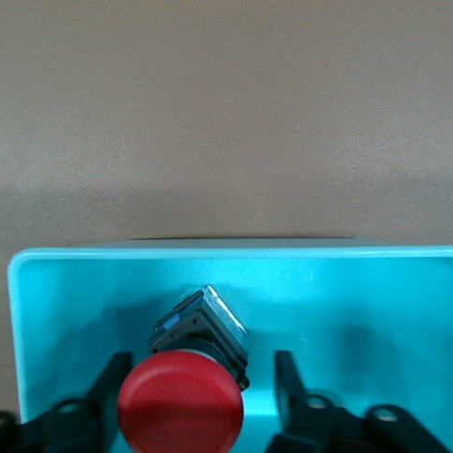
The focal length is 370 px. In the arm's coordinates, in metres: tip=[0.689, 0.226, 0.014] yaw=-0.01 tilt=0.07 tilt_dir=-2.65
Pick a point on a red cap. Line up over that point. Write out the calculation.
Red cap: at (180, 406)
Spot straight below the gripper: (209, 343)
Offset right in the image ~ 0.001 m
Offset up in the image ~ 0.018 m (as if seen from straight overhead; perspective puts the point's pixel below the landing spot)
Image right, in the arm's axes = (cos(yaw), sin(yaw)) = (cos(-0.01), sin(-0.01)) = (1.000, -0.010)
Image up, in the arm's axes = (-sin(yaw), cos(yaw)) = (0.010, 1.000)
Move = offset right * image right + offset up * image up = 0.001 * (1.000, -0.010) + 0.018 * (0.010, 1.000) = (0.001, 0.018) m
Goal = tip + move = (0.689, 0.226) + (0.001, 0.018) = (0.690, 0.244) m
Length of the move = sqrt(0.001**2 + 0.018**2) = 0.018 m
Already lined up (within 0.02 m)? 0.018 < 0.02, so yes
